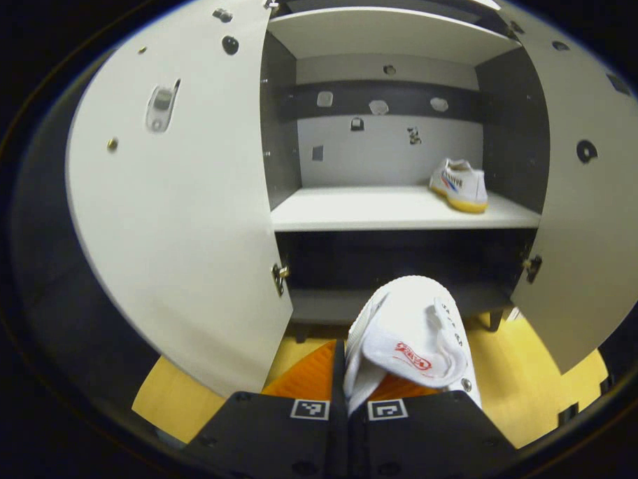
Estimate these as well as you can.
From the camera's viewpoint, the closer of the surface at (x=369, y=291) and the shoe cabinet @ (x=390, y=210) is the shoe cabinet @ (x=390, y=210).
The distance between the camera and the surface at (x=165, y=231) comes out to 5.8 inches.
Between the shoe cabinet @ (x=390, y=210) and the surface at (x=165, y=231), the distance is 12.4 inches.
The surface at (x=318, y=153) sits 20.9 inches from the camera.
Of the surface at (x=247, y=117) and the surface at (x=209, y=106), the camera is closer to the surface at (x=209, y=106).
The depth of the surface at (x=357, y=214) is 13.5 inches.
